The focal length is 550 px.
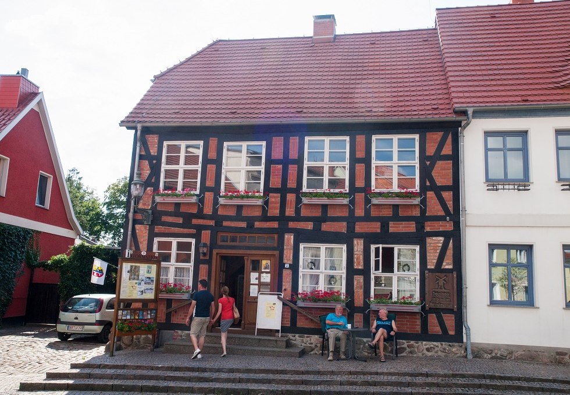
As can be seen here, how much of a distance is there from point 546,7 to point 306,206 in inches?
387

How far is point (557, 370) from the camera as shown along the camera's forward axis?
1116 cm

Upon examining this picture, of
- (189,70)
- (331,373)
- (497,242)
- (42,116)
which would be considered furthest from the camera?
(42,116)

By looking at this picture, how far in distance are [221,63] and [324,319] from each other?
9.13m

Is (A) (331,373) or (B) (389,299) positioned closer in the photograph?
(A) (331,373)

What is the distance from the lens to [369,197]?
13.6 m

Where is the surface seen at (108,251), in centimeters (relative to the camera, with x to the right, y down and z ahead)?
(-666, 202, 2092)

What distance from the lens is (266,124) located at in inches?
573

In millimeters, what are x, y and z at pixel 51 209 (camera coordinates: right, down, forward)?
(-9140, 455, 21688)

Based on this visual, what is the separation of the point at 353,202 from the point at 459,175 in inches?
103

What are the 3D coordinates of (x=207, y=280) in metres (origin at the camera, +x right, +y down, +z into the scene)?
(-1.97, 2.11, 14.16)

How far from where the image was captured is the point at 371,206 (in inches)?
539

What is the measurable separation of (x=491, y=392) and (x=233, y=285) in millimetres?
7285

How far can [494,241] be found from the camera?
12867 mm

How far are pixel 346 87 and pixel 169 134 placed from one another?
199 inches

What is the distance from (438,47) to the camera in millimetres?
16609

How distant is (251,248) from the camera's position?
14.2 meters

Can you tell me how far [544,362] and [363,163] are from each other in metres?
6.06

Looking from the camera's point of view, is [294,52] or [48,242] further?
[48,242]

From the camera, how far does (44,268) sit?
20.0 metres

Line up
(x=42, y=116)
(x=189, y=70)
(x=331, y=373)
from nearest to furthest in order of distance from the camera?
1. (x=331, y=373)
2. (x=189, y=70)
3. (x=42, y=116)

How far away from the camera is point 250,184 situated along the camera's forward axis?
14586 mm

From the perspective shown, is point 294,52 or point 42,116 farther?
point 42,116
